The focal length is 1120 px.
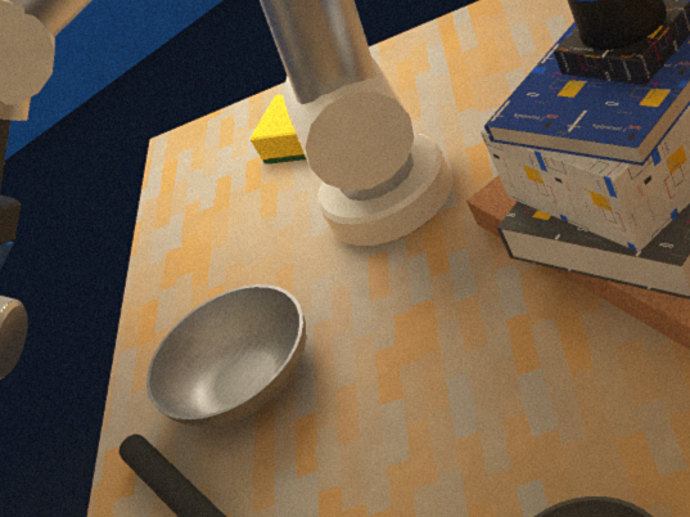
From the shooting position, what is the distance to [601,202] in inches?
29.76

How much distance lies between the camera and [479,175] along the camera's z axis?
1008 millimetres

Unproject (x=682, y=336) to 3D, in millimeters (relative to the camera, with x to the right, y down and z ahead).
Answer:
(229, 53, 761)

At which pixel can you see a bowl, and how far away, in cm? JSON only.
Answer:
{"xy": [228, 356], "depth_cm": 96.6}

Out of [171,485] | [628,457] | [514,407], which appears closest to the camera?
[628,457]

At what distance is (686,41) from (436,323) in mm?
285

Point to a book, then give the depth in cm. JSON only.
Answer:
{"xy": [625, 107], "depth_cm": 74.7}

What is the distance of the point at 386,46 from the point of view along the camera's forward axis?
1.252 metres

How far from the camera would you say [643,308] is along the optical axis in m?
0.785

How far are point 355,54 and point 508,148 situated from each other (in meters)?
0.174

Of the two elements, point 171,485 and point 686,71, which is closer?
point 686,71

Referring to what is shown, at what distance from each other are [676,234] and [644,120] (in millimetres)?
86

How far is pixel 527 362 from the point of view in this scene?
0.822 meters

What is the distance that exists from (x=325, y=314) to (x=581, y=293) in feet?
0.739

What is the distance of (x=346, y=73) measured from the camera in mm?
914

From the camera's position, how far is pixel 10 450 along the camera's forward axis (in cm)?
261.8

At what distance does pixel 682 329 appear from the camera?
0.754 meters

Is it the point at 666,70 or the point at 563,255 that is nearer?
the point at 666,70

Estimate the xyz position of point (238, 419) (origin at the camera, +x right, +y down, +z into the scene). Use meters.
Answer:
(-0.084, 0.127, 0.876)
